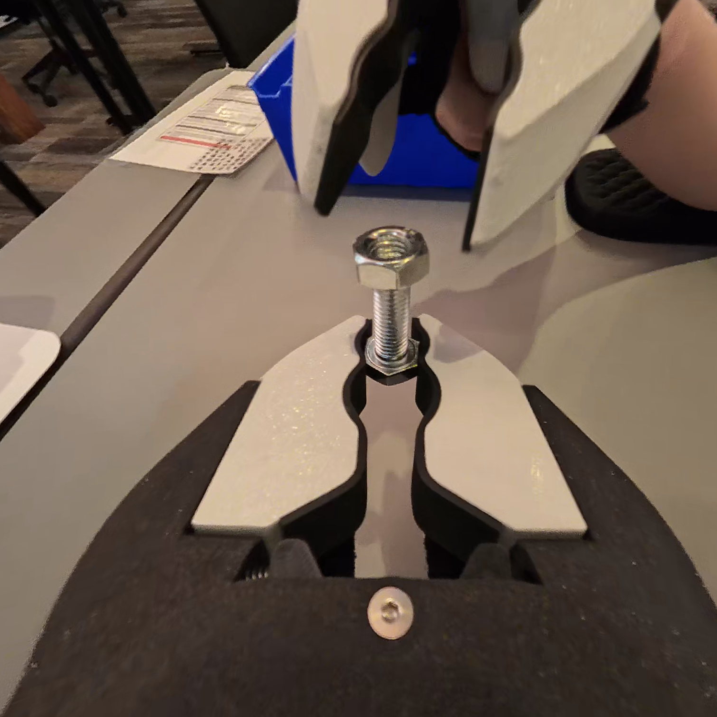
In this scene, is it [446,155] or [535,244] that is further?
[446,155]

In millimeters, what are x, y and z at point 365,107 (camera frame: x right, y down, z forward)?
(2, -58, 86)

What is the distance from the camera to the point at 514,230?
0.339m

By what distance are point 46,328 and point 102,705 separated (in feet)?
1.312

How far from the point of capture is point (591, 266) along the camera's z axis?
301mm

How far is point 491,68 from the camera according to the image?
12.7 centimetres

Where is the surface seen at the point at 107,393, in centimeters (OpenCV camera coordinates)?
(-18.3, 2.4, 30.9)

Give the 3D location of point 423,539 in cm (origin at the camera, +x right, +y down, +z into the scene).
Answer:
(3.8, 9.9, 21.4)

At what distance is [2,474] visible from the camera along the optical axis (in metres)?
0.285

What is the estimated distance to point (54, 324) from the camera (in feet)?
1.188

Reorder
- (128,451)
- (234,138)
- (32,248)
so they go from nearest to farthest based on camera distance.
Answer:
(128,451) → (32,248) → (234,138)

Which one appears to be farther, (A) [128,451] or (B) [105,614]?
(A) [128,451]

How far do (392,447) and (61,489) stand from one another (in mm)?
213

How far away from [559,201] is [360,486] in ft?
1.267

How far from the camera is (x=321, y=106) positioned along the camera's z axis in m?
0.080

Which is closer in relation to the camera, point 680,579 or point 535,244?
point 680,579

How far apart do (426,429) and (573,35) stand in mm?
83

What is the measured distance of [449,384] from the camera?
3.68 inches

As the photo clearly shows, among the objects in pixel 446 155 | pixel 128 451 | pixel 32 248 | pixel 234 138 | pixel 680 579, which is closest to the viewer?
pixel 680 579

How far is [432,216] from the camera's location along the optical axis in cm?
36.7

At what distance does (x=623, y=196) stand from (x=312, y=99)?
350mm

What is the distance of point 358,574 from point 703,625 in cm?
18.6

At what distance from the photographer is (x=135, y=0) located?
12.903 ft
